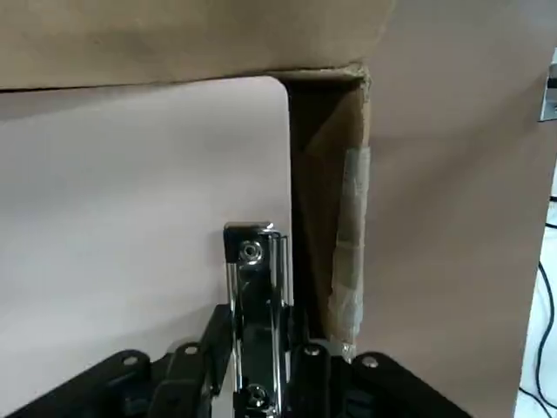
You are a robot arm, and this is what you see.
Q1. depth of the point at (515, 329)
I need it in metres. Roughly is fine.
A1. 0.51 metres

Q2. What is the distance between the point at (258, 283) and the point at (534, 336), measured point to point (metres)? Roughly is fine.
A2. 0.58 metres

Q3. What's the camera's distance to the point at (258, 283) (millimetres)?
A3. 140 millimetres

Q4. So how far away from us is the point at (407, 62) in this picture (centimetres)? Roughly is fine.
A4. 34 centimetres

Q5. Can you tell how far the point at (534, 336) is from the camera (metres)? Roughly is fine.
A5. 0.52 metres

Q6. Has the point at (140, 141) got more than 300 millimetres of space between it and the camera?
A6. No

